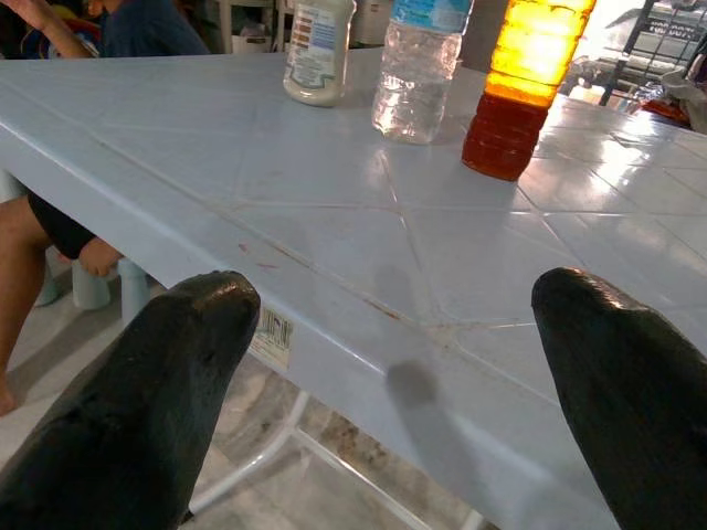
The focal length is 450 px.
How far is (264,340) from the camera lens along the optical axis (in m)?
0.20

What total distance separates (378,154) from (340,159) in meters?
0.04

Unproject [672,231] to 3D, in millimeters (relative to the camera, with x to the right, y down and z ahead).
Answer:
(242, -23, 340)

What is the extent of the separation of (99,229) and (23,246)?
0.83 metres

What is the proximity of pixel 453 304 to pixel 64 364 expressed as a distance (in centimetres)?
110.7

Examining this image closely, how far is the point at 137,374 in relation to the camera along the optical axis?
0.06m

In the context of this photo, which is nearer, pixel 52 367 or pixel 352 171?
pixel 352 171

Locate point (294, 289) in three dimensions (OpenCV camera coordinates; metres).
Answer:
(-0.026, 0.013, 0.199)

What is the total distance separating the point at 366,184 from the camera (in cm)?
30.4

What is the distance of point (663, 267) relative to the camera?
0.28 meters

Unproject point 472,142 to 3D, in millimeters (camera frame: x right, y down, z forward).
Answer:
(97, -97, 369)

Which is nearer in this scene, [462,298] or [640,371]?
[640,371]

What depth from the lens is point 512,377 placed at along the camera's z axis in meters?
0.18

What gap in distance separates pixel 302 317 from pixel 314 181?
0.13 metres

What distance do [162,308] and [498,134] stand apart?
0.34 m

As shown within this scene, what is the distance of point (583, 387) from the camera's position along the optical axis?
81mm

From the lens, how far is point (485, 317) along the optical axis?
0.676ft

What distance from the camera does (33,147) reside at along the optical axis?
0.27 metres

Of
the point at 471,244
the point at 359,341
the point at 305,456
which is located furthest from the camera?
the point at 305,456

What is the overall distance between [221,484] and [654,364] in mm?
922

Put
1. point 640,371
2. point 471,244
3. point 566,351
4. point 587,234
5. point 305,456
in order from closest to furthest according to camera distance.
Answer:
1. point 640,371
2. point 566,351
3. point 471,244
4. point 587,234
5. point 305,456

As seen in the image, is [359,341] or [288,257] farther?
[288,257]

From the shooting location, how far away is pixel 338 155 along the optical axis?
0.34 metres
